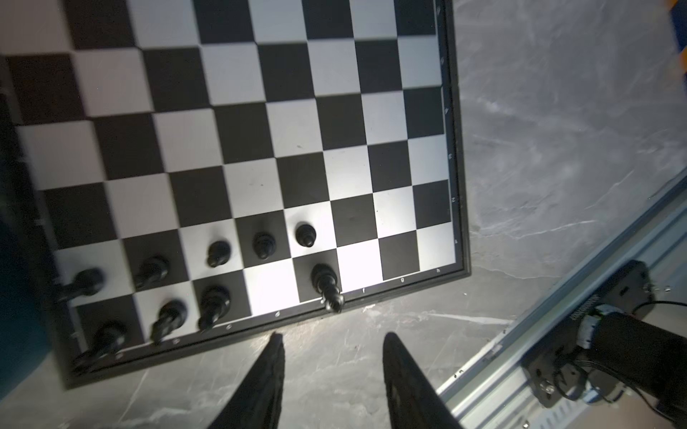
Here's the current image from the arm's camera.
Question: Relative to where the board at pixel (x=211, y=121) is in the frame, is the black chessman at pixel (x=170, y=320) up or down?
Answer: Down

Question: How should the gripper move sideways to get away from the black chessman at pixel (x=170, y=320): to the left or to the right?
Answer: Right

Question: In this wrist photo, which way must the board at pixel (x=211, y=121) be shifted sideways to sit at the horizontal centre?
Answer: Right

